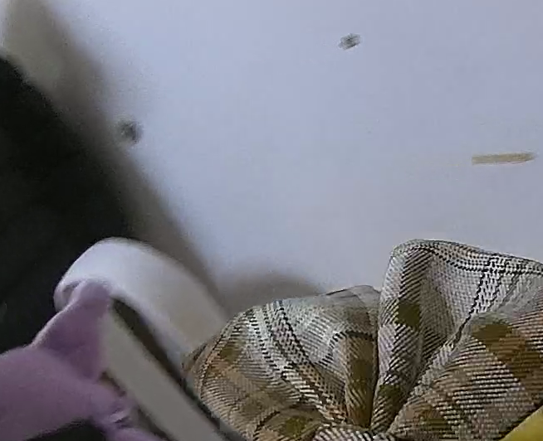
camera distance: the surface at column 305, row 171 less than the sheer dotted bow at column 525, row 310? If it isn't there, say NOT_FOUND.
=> NOT_FOUND
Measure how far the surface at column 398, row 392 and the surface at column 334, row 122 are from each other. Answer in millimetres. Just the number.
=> 472
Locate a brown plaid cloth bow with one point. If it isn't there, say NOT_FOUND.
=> column 395, row 379
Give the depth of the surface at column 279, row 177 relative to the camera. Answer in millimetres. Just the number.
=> 623
